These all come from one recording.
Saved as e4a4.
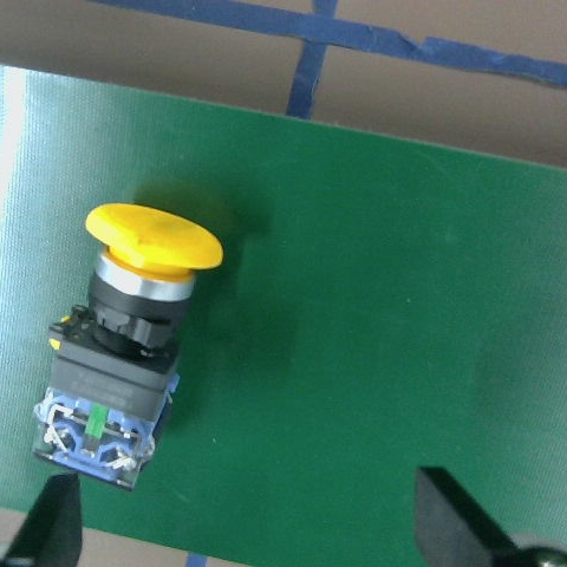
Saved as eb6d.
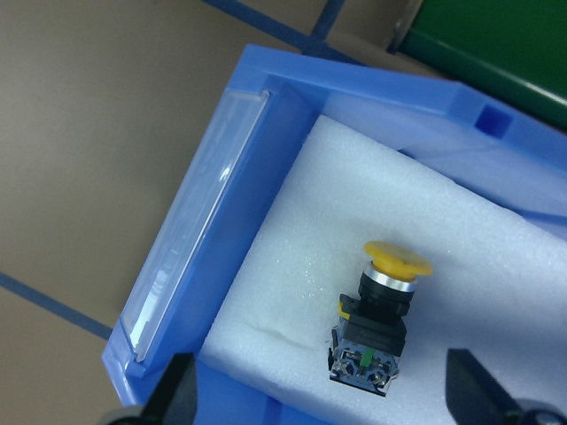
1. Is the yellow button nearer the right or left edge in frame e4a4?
left
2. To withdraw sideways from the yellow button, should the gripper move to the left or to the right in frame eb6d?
left
